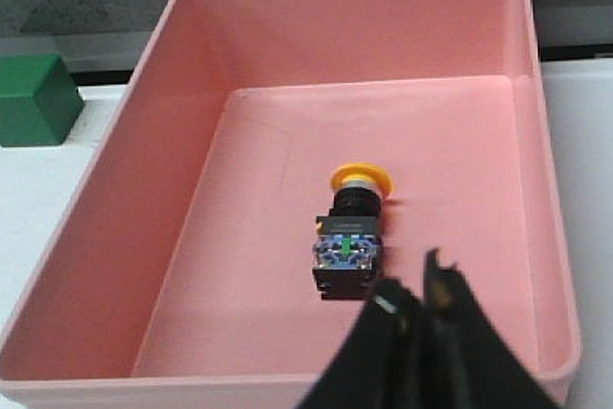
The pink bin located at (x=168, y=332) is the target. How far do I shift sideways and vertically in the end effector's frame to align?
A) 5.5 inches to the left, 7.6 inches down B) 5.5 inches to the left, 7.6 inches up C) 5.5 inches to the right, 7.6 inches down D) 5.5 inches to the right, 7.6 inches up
A) 5.5 inches to the left, 7.6 inches down
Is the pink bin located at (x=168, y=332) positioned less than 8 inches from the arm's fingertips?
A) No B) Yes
A) No
